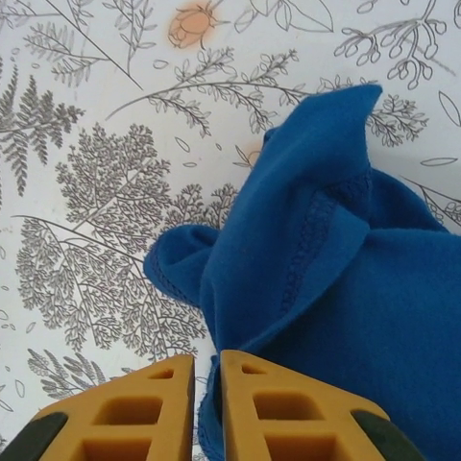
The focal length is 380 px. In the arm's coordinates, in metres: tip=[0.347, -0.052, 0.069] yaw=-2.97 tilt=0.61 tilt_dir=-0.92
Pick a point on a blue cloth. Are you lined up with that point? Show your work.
Blue cloth: pixel (331, 278)
Where the gripper would land if it went straight down: (256, 330)
Error right in the picture ≈ 0.030 m
Error up in the picture ≈ 0.022 m
Picture right, in the arm's axes = (cos(yaw), sin(yaw)) = (cos(-2.97), sin(-2.97)) = (-0.985, -0.171)
Picture up, in the arm's axes = (-sin(yaw), cos(yaw)) = (0.171, -0.985)
Move = error right × picture right + error up × picture up = 0.030 × (-0.985, -0.171) + 0.022 × (0.171, -0.985) = (-0.026, -0.027) m
Target = tip + move = (0.347, -0.052) + (-0.026, -0.027) = (0.321, -0.079) m
Length of the move = √((-0.026)² + (-0.027)²) = 0.037 m
Lined up (within 0.02 m)? 0.037 ≥ 0.02, so no
